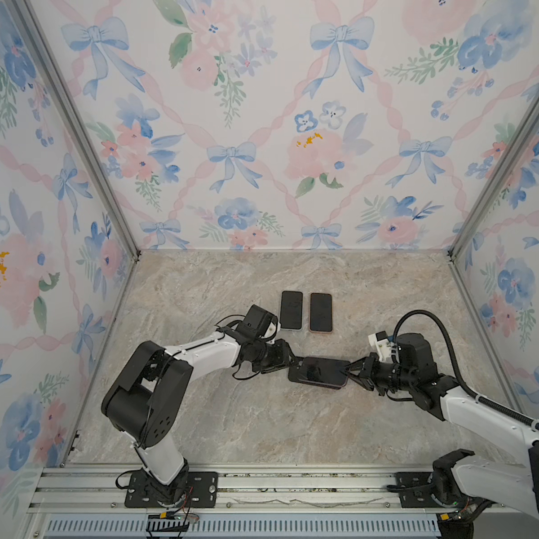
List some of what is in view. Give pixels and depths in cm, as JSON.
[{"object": "black phone", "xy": [291, 308], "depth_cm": 107.1}]
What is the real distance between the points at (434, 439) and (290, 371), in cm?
39.3
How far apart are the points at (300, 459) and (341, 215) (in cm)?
76.1
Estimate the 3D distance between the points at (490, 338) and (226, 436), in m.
0.869
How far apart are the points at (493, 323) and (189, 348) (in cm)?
97.2
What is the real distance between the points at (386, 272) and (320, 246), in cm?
25.6
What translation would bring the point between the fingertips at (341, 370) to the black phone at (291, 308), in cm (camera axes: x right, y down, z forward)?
-11.7, -14.1, 22.3
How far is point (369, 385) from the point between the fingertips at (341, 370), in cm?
9.4
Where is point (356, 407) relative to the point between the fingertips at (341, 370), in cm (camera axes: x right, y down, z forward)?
4.7, 10.7, 3.4
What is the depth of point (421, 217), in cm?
115.7
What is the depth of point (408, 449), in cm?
81.8
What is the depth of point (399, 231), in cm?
120.8
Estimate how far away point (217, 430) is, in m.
0.845
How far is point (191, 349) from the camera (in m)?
0.560
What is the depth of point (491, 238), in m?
1.073
